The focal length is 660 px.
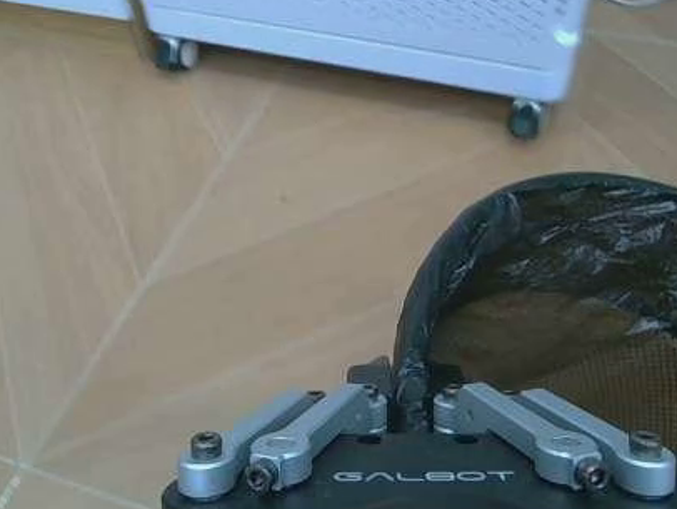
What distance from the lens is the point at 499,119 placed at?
820mm

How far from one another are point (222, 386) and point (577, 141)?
0.508 meters

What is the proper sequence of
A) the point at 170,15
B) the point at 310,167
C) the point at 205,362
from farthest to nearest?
the point at 170,15 → the point at 310,167 → the point at 205,362

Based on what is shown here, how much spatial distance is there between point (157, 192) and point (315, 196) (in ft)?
0.609

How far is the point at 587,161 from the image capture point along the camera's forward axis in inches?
30.13

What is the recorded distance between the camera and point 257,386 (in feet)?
2.014

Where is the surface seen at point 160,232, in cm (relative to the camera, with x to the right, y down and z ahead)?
(-19.6, -2.4, 73.7)

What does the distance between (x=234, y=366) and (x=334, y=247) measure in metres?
0.167

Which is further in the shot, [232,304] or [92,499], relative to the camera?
[232,304]

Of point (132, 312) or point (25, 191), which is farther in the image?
point (25, 191)

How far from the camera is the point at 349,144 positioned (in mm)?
807

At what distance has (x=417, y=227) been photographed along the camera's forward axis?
0.719 metres

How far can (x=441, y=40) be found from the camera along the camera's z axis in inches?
29.00

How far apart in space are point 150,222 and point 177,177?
72mm

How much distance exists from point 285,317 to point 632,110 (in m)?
0.521

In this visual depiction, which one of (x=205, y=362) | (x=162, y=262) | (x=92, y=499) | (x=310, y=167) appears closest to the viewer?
(x=92, y=499)

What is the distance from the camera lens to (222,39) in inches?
33.37

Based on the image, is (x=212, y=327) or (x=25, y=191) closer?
(x=212, y=327)

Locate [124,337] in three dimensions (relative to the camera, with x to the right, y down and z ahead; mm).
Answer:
(-209, 81, 654)

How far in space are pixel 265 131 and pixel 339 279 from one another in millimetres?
251

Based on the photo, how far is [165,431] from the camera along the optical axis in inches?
23.33

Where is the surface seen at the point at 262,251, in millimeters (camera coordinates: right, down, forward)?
(-81, -4, 712)

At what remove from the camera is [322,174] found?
2.555 ft
